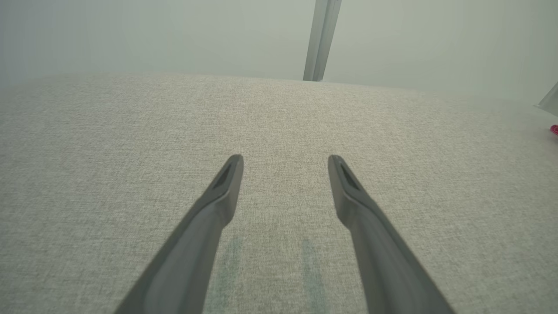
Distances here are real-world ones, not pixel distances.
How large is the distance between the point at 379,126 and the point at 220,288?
0.777 feet

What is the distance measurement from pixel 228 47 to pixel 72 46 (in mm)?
439

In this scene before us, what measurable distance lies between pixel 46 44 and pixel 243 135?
753 millimetres

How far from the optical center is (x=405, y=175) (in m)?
0.198

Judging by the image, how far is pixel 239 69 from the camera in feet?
2.117

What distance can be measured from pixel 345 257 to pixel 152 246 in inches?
4.93

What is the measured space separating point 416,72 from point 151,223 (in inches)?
33.28

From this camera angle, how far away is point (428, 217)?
16.6cm

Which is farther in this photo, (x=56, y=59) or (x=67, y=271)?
(x=56, y=59)

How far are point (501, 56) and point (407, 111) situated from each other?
2.380ft

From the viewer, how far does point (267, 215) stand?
0.155 meters

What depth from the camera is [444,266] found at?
0.459ft

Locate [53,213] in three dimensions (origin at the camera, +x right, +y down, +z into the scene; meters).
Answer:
(-0.160, 0.046, 0.140)

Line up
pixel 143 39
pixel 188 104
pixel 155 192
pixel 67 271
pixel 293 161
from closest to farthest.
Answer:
1. pixel 67 271
2. pixel 155 192
3. pixel 293 161
4. pixel 188 104
5. pixel 143 39

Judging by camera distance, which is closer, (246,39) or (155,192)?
(155,192)

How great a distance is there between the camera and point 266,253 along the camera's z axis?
136mm

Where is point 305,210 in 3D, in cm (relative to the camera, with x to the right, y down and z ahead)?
(1.9, 4.8, 16.1)

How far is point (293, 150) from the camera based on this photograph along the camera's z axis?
21.0 cm

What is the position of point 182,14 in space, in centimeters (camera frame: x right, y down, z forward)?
(-25.3, -34.8, 54.2)

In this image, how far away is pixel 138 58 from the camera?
0.602 meters

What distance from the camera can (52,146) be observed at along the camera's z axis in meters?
0.188

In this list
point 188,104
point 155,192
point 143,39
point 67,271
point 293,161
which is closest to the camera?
point 67,271

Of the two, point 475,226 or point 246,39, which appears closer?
point 475,226
